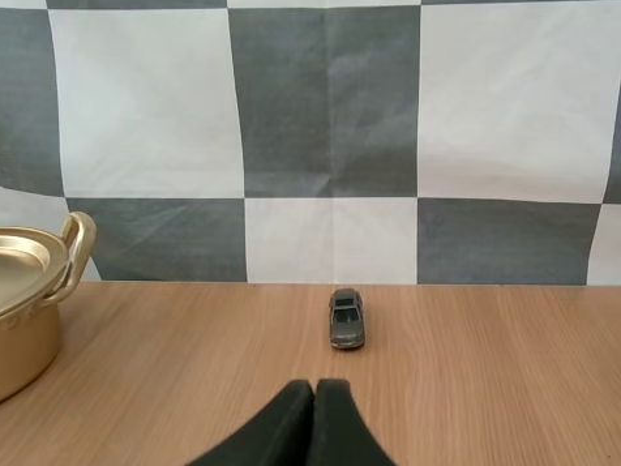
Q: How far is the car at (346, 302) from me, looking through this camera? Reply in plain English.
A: The car at (346, 302) is at a depth of 15.5 in.
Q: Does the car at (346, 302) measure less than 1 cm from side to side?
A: Nope.
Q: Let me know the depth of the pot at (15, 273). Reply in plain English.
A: The depth of the pot at (15, 273) is 14.1 in.
